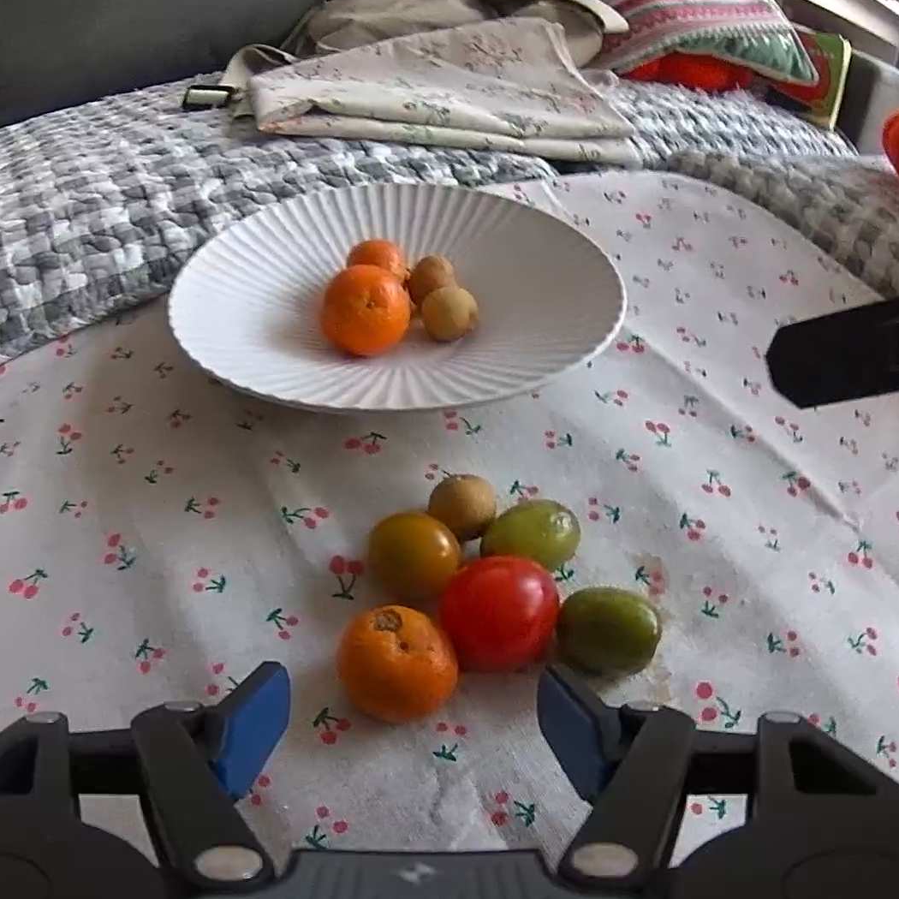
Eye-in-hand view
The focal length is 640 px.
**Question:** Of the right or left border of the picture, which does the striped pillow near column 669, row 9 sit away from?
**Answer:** Left

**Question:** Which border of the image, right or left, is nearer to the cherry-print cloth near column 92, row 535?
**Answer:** Left

